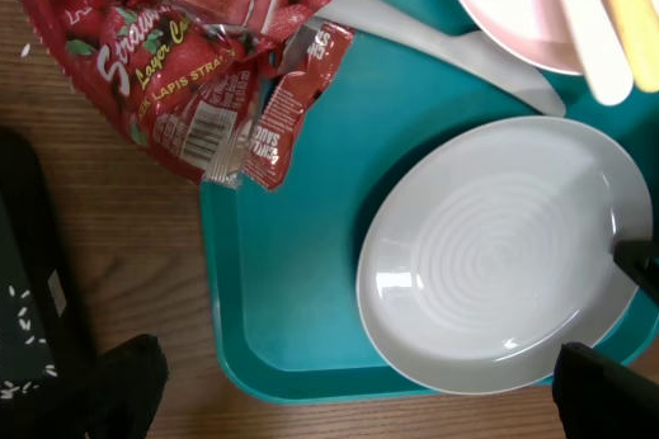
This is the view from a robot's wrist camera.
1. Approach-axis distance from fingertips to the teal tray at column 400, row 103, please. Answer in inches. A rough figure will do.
The forward distance from the fingertips along the tool axis to the teal tray at column 400, row 103 is 6 inches.
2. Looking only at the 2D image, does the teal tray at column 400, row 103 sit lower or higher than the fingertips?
In the 2D image, the teal tray at column 400, row 103 appears higher than the fingertips.
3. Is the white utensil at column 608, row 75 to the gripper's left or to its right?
To bring the tool in line with the white utensil at column 608, row 75, nudge it right.
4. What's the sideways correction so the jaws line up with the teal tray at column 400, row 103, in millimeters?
The lateral move that lines the hand up with the teal tray at column 400, row 103 is 22 millimeters right.
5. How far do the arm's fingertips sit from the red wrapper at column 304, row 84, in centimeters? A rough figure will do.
The Euclidean distance from the gripper fingertips to the red wrapper at column 304, row 84 is 14 centimeters.
